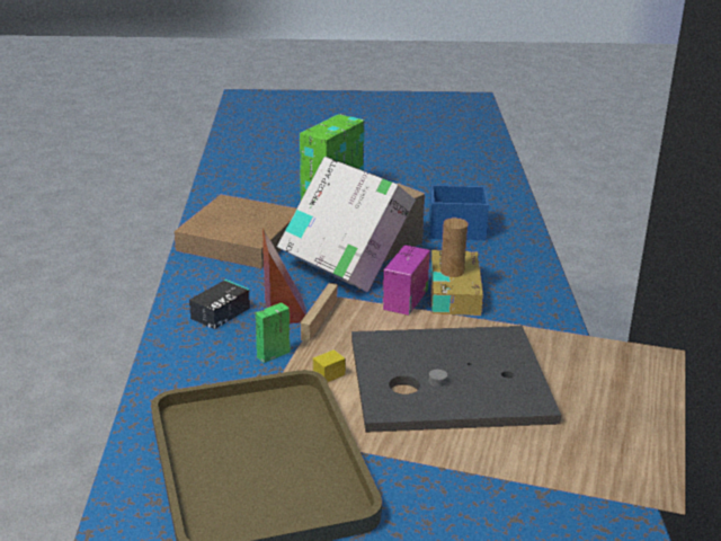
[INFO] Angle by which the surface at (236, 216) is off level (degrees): 0 deg
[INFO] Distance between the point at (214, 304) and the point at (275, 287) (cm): 7.3 cm
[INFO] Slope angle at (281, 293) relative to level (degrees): 90 deg
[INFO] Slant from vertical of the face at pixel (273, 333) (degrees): 0 deg
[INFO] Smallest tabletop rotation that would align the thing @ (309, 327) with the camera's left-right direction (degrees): 72 deg
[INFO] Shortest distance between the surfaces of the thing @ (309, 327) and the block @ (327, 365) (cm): 5.7 cm
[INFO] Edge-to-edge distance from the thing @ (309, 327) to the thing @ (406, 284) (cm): 5.8 cm
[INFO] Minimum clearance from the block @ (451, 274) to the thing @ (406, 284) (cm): 0.5 cm
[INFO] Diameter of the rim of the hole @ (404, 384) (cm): 3.3 cm
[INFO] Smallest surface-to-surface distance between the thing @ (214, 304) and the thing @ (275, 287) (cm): 2.0 cm
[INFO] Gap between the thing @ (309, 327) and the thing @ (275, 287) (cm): 0.4 cm
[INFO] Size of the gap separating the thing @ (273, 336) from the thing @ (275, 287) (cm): 4.9 cm
